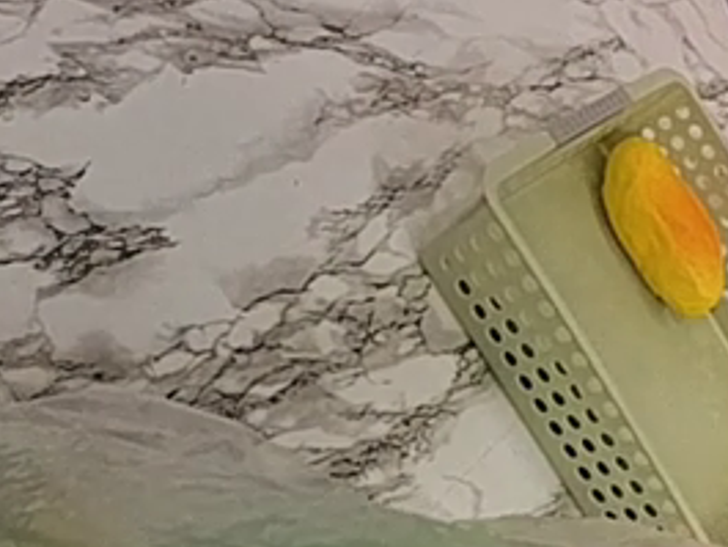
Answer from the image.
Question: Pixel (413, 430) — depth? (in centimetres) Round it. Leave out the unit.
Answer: 47

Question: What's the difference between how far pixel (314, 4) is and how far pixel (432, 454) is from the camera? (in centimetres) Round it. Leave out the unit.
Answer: 7

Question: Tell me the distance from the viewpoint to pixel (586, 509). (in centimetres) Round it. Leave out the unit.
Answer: 49

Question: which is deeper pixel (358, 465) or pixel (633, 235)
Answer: pixel (633, 235)

